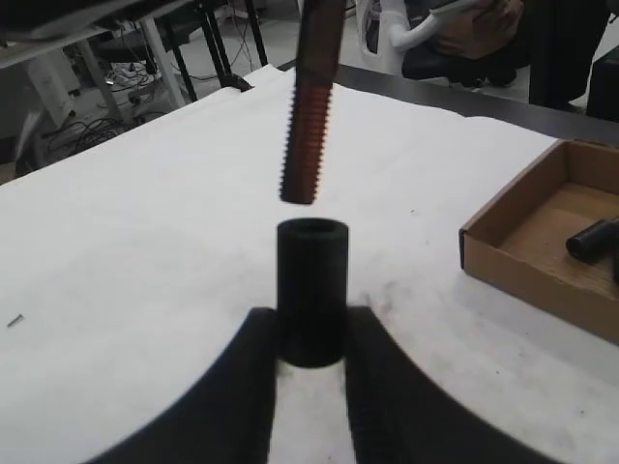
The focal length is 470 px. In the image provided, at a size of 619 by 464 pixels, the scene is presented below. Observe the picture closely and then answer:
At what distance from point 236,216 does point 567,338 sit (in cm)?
31.0

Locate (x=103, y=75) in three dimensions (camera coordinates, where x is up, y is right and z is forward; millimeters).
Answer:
(848, -1300, 3003)

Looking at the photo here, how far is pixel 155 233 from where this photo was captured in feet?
1.60

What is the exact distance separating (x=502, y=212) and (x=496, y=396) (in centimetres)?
14.9

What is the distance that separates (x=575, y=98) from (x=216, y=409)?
6.111 ft

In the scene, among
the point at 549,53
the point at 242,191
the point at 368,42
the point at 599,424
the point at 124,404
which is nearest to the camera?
the point at 599,424

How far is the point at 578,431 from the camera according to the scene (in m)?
0.26

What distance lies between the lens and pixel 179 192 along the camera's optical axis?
1.793 feet

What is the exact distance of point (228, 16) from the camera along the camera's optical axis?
11.355 feet

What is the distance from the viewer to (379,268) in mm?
385

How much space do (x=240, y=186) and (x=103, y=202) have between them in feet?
0.55

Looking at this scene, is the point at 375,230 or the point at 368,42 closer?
the point at 375,230

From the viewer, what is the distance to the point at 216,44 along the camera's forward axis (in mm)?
2093

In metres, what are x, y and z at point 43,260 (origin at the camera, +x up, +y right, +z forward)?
(-0.051, -0.273, 0.487)

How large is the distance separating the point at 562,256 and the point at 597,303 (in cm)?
8.1

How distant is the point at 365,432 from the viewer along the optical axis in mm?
93

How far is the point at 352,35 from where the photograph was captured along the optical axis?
3072 millimetres

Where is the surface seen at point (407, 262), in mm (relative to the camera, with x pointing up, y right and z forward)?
(-42, 78, 385)

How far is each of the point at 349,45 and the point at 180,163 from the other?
253.2cm

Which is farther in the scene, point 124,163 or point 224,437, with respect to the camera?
point 124,163

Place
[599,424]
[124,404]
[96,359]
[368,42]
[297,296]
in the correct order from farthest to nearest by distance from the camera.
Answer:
[368,42] → [96,359] → [124,404] → [599,424] → [297,296]

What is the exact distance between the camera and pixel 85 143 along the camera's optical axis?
8.611 ft

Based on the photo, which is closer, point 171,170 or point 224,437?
point 224,437
